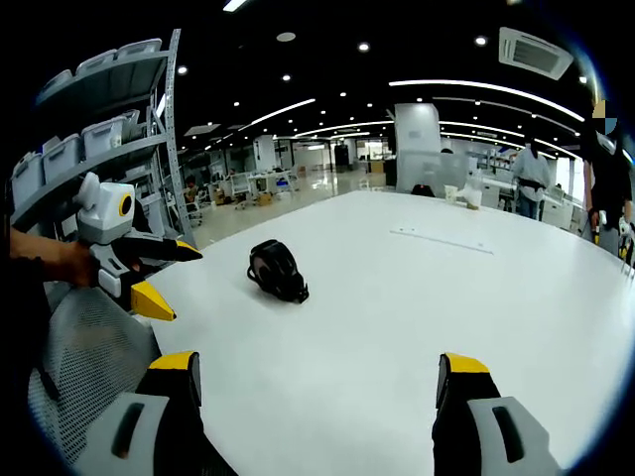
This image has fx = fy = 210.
Operator: Measure how far the surface at (337, 138) and the surface at (211, 127) are from each other. Tell me briefly.
Robot: Estimated: 3.34 metres.
Operator: Measure how far the surface at (357, 132) and the surface at (299, 186) are from each other. Tell me briefly.
Robot: Estimated: 2.28 metres.
Operator: Measure how far the surface at (397, 128) and the surface at (268, 174) are from each other. Tell me briefly.
Robot: Estimated: 3.66 metres.
